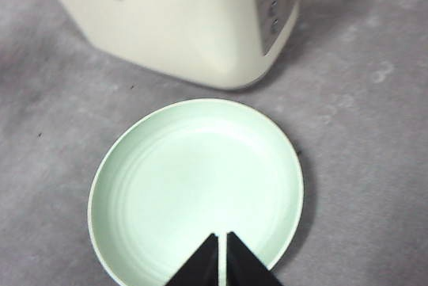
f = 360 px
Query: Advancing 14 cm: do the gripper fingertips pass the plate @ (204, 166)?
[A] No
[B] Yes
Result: A
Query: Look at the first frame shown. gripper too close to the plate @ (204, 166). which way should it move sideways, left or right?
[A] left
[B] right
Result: B
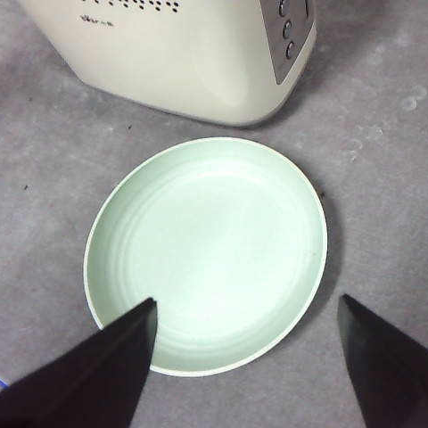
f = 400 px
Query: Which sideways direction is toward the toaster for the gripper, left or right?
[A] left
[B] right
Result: A
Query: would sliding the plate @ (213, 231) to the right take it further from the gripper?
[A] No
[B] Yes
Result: A
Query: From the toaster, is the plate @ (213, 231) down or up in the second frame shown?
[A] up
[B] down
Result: B
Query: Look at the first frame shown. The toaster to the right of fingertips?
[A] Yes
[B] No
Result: B
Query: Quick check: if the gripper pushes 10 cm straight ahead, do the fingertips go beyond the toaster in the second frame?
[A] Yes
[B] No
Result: B
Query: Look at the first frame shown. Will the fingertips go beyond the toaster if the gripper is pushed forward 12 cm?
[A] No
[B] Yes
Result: A
